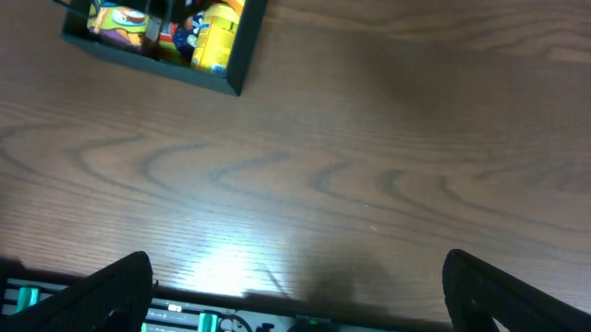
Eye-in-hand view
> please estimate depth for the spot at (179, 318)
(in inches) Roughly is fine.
roughly 15 inches
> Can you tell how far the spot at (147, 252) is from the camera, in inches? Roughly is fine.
roughly 16 inches
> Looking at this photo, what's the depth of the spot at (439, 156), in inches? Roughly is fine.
roughly 16 inches
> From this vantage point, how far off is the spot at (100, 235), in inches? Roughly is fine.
roughly 16 inches
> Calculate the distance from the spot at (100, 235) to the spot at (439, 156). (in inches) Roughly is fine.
roughly 19 inches
